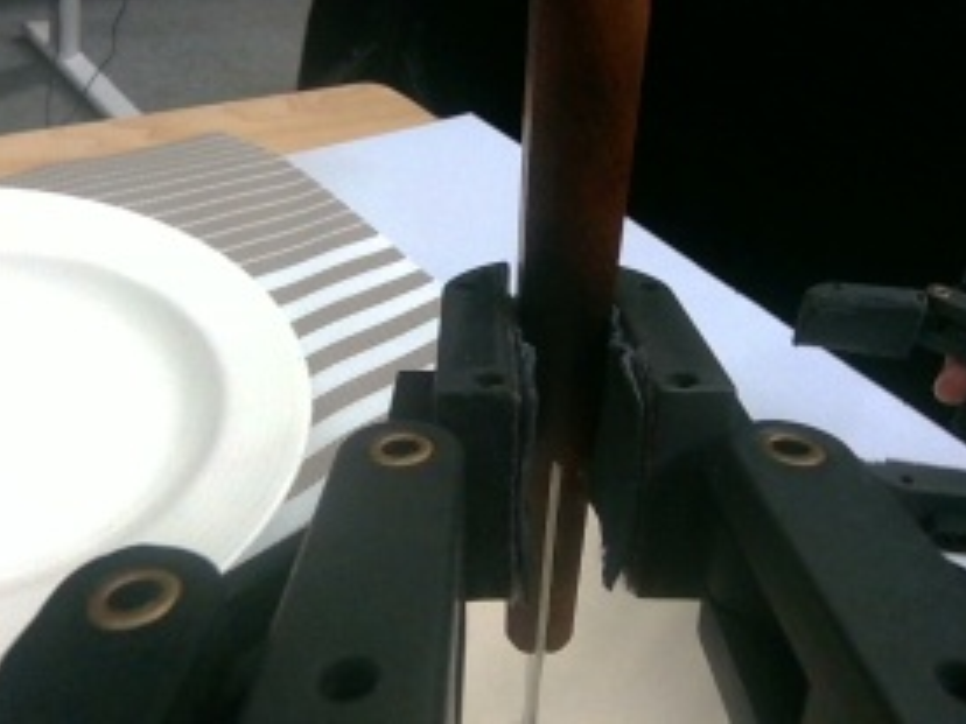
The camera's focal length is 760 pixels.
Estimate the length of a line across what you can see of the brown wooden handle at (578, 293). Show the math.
True size ≈ 1.1 cm
Edge pixels: (518, 287), (612, 297)
Size in the image = √((612 - 518)² + (297 - 287)²) = 95 px
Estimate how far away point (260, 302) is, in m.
0.316
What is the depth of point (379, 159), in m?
0.512
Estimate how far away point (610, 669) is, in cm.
27.5
